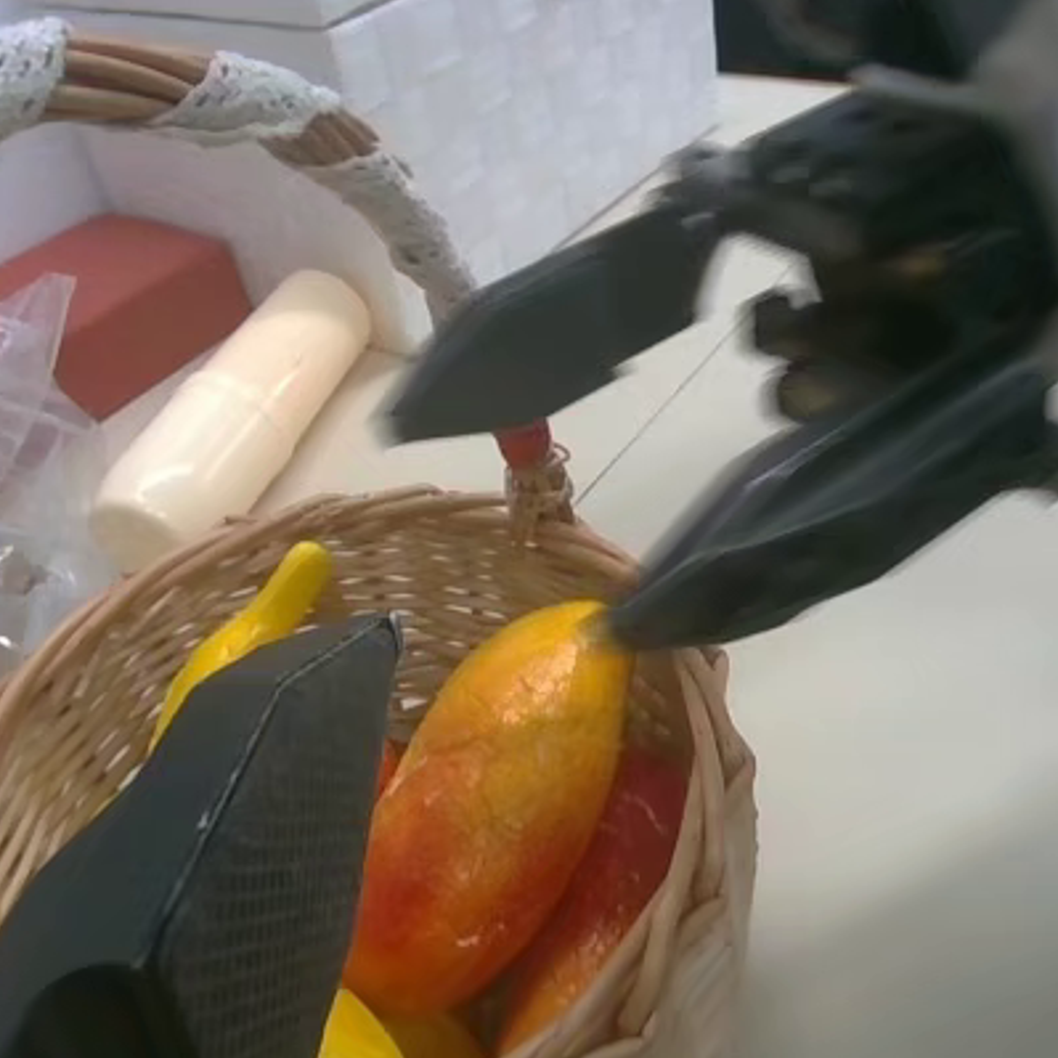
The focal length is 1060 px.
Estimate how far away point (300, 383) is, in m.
0.528
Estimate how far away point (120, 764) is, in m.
0.283
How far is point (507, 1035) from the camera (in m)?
0.217
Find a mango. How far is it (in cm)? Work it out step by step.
Position in the image: (489, 815)
Edge pixels: (403, 761), (579, 855)
Size in pixels = sqrt((579 - 403)**2 + (855 - 761)**2) = 200 px
Physical size ~ 4.8 cm
Depth = focal length * physical size / size in pixels = 1060 * 4.8 / 200 = 25.4 cm
